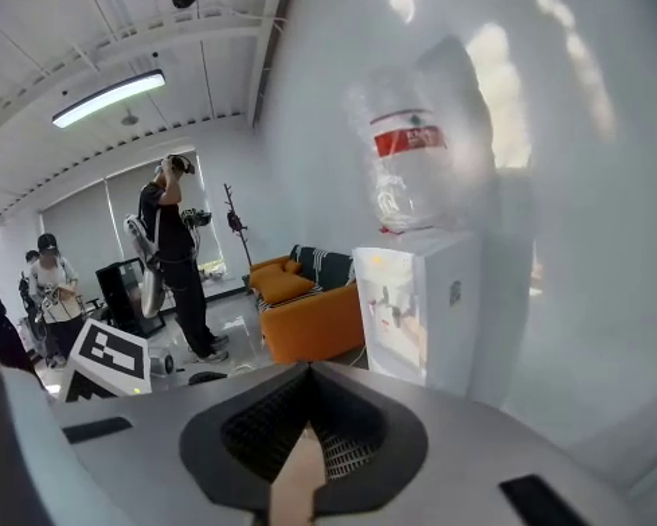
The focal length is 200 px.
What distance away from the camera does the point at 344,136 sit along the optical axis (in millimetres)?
1056

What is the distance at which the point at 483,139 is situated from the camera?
17.58 inches

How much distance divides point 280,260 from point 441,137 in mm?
2252

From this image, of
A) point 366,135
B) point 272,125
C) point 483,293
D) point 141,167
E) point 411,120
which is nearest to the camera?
point 411,120

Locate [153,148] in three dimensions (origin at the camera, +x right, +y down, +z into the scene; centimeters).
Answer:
(-274.2, -185.6, 232.5)

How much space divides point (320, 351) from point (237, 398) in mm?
1144

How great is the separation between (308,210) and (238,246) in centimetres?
167.7

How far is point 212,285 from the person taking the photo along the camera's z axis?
3040 millimetres

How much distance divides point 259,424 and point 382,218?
567 millimetres

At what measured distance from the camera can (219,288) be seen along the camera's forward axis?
121.35 inches

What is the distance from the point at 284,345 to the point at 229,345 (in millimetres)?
1295

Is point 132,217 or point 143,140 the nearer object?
point 132,217

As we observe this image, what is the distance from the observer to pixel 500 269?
0.513 meters

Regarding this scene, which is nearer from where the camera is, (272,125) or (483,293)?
(483,293)

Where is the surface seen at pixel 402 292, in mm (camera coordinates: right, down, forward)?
(190, 75, 505)

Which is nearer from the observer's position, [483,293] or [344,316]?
[483,293]

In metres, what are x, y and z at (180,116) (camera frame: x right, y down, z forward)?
(-2.131, -2.189, 2.167)

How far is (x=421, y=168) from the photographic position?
450 millimetres

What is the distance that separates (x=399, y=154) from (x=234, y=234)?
2994 mm

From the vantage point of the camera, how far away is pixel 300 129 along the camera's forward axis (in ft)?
5.039

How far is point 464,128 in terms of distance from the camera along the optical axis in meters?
0.480

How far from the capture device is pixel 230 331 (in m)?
2.172

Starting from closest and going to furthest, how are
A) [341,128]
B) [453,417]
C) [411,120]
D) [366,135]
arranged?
1. [453,417]
2. [411,120]
3. [366,135]
4. [341,128]
